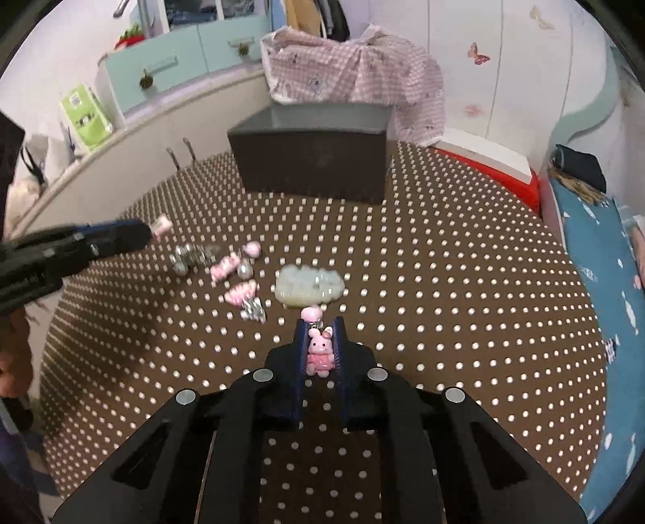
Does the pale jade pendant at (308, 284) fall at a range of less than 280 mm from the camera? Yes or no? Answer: yes
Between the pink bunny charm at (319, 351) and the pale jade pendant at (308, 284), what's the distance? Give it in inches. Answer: 1.9 in
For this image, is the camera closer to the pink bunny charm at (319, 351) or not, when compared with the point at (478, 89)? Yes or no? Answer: yes
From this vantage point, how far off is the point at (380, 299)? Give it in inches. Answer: 5.9 in
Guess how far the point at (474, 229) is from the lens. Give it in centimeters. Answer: 18.0 cm
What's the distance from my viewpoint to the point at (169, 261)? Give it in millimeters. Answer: 194 mm
